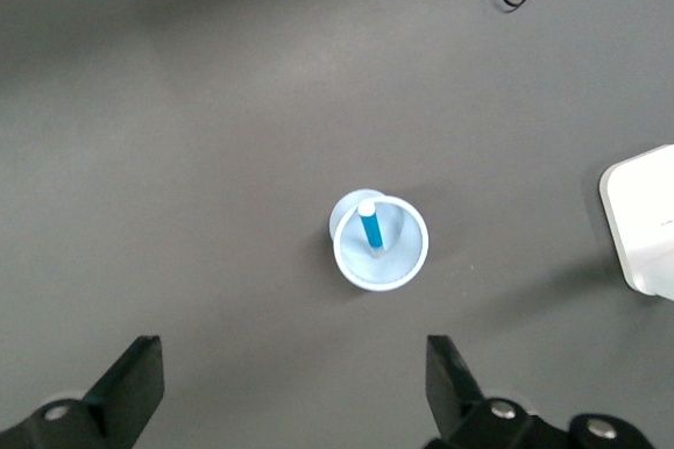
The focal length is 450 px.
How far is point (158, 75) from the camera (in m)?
0.485
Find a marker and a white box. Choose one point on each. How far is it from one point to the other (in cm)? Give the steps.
Marker: at (369, 227), depth ~ 43.3 cm
White box: at (650, 219), depth ~ 53.3 cm
Offset in the image plane ~ 34.8 cm
Depth offset = 53.3 - 43.3 = 10.0 cm
Total distance = sqrt(offset in the image plane**2 + depth offset**2) = sqrt(34.8**2 + 10.0**2) = 36.2 cm
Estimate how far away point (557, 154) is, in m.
0.531
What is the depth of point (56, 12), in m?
0.470
